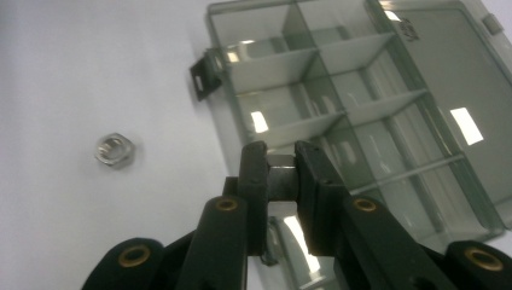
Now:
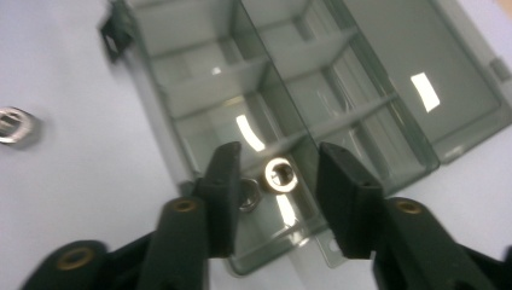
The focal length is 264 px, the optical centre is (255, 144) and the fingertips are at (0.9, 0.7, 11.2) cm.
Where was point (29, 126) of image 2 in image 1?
[126, 150]
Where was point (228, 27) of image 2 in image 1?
[301, 74]
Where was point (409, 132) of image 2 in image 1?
[473, 193]
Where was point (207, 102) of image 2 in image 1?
[279, 142]
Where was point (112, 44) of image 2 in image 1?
[200, 83]
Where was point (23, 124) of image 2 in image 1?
[121, 148]
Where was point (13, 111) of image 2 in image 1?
[116, 136]
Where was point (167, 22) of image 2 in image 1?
[252, 69]
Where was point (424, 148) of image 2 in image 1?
[486, 208]
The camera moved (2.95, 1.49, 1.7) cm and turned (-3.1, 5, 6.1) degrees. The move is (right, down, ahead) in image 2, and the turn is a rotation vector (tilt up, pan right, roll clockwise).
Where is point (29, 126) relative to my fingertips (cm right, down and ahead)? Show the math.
Match in image 1: (126, 150)
Lens distortion: small
Corrected for the turn = (126, 150) rotated by (3.1, -5, -6.1) degrees = (97, 151)
Parallax in x = 97 - 29 = 68 px
Pixels from centre = 97 - 255 = -158 px
Depth = (focal length · move right - pixels from centre · move ahead) / parallax = (264 · 2.95 - (-158) · 1.7) / 68 = (778.8 - (-268.6)) / 68 = 1047.4 / 68 = 15.4 cm
Right of the camera ≈ -13.4 cm
Down from the camera ≈ -1.1 cm
Offset = (right, down, depth) - fingertips = (-13.4, -1.1, 15.4) - (0.9, 0.7, 11.2) = (-14.3, -1.8, 4.2) cm
Between the fingers? no
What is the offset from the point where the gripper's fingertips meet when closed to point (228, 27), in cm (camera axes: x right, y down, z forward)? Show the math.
Match in image 1: (301, 74)
Lens distortion: small
Corrected for the turn = (301, 74) rotated by (3.1, -5, -6.1) degrees = (270, 56)
Parallax in x = 270 - 228 = 42 px
Pixels from centre = 270 - 255 = 15 px
Depth = (focal length · move right - pixels from centre · move ahead) / parallax = (264 · 2.95 - 15 · 1.7) / 42 = (778.8 - 25.5) / 42 = 753.3 / 42 = 17.9 cm
Right of the camera = (x - centre x) · depth / focal length = (228 - 255) · 17.9 / 264 = -1.8 cm
Down from the camera = (y - centre y) · depth / focal length = (27 - 144) · 17.9 / 264 = -7.9 cm
Offset = (right, down, depth) - fingertips = (-1.8, -7.9, 17.9) - (0.9, 0.7, 11.2) = (-2.7, -8.6, 6.7) cm
Between the fingers? no
